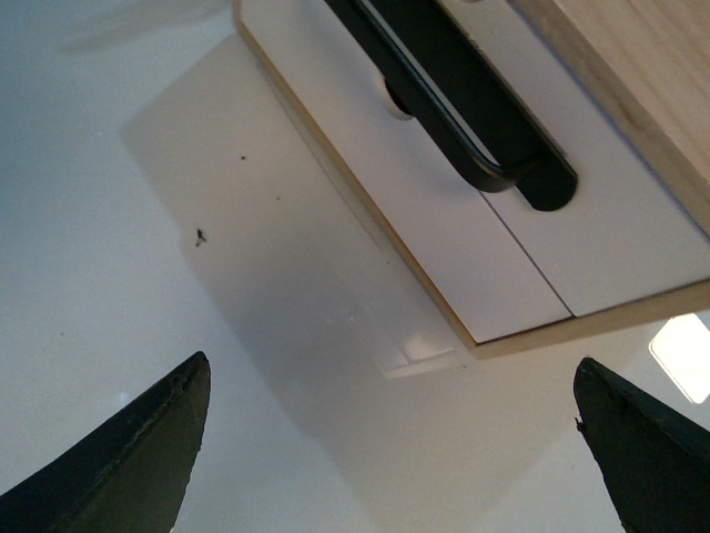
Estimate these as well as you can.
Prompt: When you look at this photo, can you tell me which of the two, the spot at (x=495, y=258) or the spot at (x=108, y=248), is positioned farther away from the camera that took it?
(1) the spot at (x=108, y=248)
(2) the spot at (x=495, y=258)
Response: (1) the spot at (x=108, y=248)

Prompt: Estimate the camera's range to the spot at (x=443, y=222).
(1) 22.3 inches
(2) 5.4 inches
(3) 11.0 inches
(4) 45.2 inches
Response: (3) 11.0 inches

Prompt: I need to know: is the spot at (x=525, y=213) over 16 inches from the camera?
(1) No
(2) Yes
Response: (1) No

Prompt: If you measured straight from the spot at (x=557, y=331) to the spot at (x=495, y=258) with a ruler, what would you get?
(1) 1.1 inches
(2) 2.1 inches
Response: (2) 2.1 inches

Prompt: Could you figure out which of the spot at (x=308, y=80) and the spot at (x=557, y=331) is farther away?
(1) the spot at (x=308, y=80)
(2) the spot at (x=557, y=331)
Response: (1) the spot at (x=308, y=80)

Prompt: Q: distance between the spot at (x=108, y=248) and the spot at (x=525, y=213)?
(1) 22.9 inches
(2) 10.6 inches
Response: (2) 10.6 inches

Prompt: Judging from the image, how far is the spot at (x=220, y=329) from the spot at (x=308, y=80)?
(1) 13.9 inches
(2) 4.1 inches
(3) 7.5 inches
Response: (3) 7.5 inches

